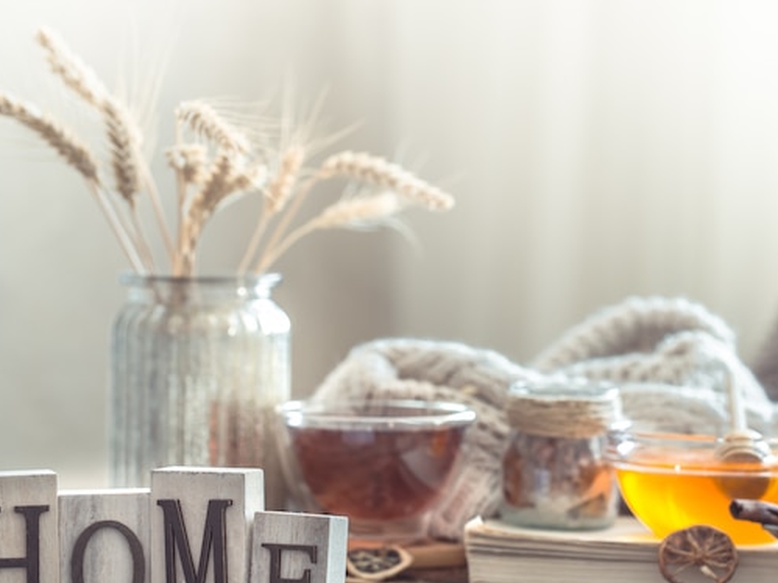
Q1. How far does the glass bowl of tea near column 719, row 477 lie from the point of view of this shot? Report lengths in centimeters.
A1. About 96.9 centimeters.

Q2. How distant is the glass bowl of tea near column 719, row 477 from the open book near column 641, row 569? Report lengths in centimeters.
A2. About 6.1 centimeters.

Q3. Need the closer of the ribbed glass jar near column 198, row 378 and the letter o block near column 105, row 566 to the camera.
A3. The letter o block.

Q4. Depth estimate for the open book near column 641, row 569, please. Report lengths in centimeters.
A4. About 97.1 centimeters.

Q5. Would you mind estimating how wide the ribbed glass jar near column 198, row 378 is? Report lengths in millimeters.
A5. About 105 millimeters.

